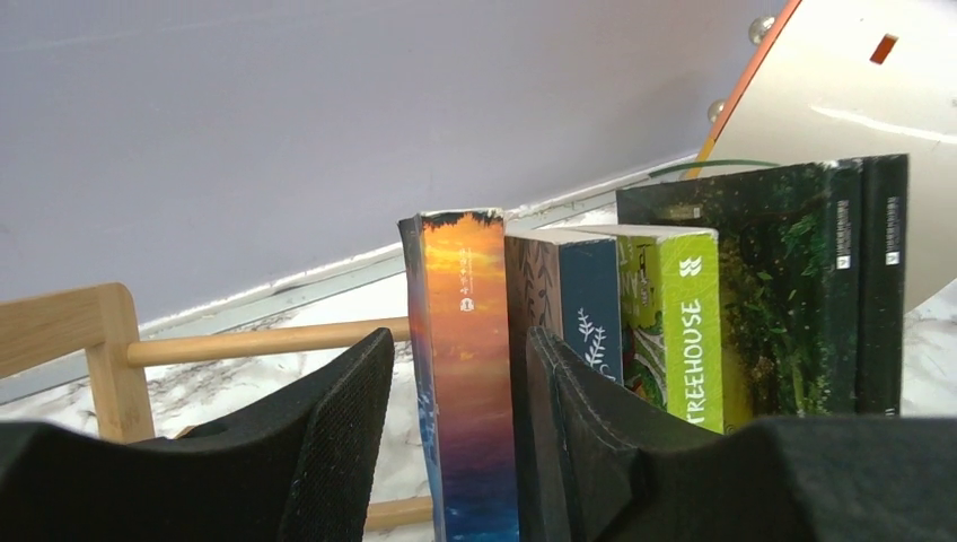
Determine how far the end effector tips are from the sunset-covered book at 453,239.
30 millimeters.

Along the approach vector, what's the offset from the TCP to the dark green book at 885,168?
40 millimeters.

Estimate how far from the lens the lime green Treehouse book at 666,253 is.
169 millimeters.

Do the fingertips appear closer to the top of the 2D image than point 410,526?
Yes.

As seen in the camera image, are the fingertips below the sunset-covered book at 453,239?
Yes.

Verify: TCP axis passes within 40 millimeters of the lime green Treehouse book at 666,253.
No.

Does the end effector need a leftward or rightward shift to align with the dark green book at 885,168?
Right.

